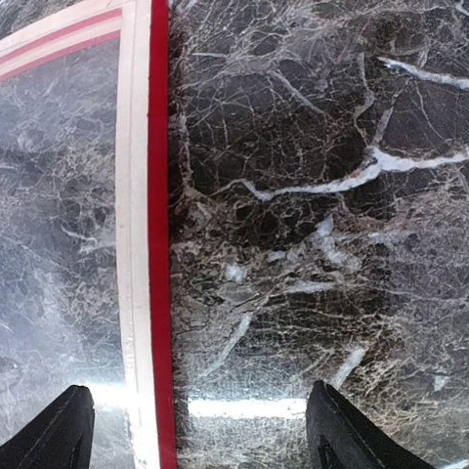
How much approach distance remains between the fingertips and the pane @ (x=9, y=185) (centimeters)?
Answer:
approx. 12.4 cm
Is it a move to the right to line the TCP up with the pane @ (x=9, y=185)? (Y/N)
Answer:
N
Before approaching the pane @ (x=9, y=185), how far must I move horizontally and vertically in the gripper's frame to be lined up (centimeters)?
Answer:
12.3 cm left, then 3.4 cm up
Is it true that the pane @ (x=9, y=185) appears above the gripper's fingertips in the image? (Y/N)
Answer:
Y
